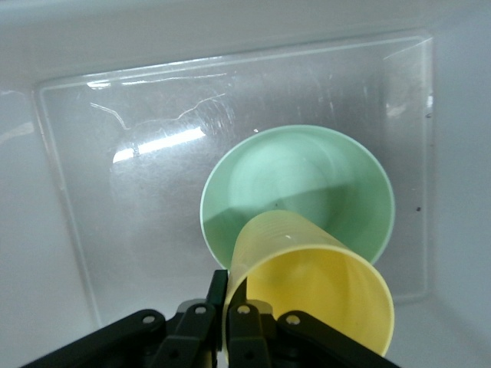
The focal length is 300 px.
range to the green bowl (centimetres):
23.2
